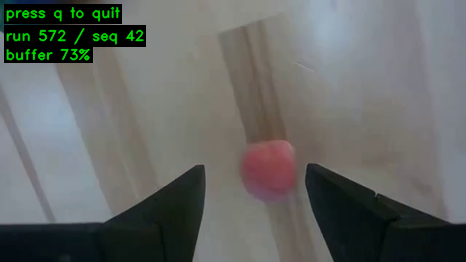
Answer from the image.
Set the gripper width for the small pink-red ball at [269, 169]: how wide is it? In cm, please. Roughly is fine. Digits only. 3
